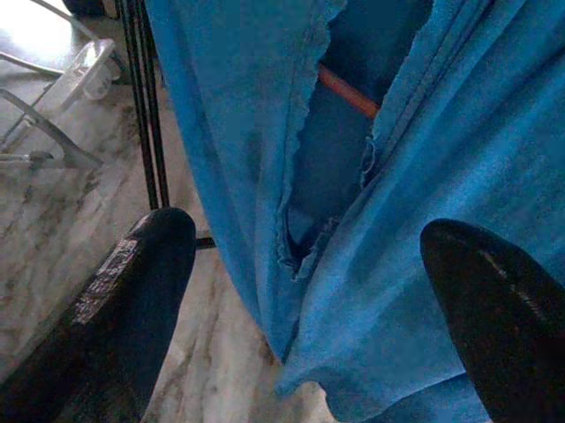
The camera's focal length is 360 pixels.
farther from lens, the point at (247, 107) or the point at (63, 315): the point at (247, 107)
depth at the point at (166, 220): 87 millimetres
closest to lens, the point at (116, 144) or the point at (150, 307): the point at (150, 307)
which nearer the point at (122, 385) vs the point at (184, 346): the point at (122, 385)
the point at (116, 144) / the point at (122, 385) distance: 1066 millimetres
